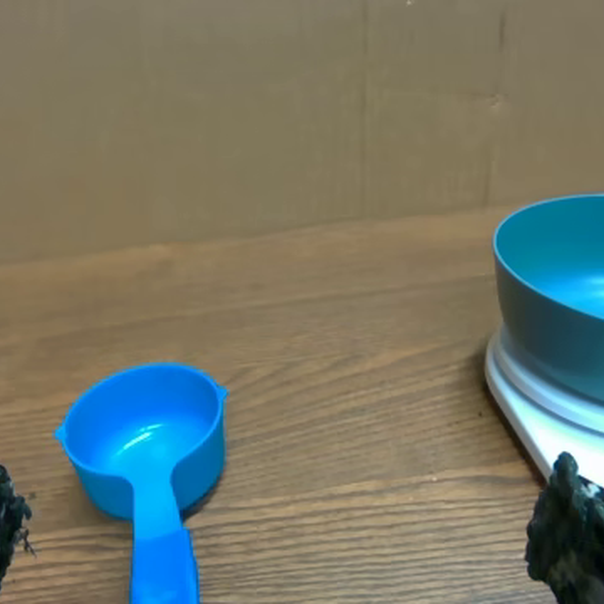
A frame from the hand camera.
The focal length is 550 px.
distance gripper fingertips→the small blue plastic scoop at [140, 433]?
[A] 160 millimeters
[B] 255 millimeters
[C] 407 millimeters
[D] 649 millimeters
B

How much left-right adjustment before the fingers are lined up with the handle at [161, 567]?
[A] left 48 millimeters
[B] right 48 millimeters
A

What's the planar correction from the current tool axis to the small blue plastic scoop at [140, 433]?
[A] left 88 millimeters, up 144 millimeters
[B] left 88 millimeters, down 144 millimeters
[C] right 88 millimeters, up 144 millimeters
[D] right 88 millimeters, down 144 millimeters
B

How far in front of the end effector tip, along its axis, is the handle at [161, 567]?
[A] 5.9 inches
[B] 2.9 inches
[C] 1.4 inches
B

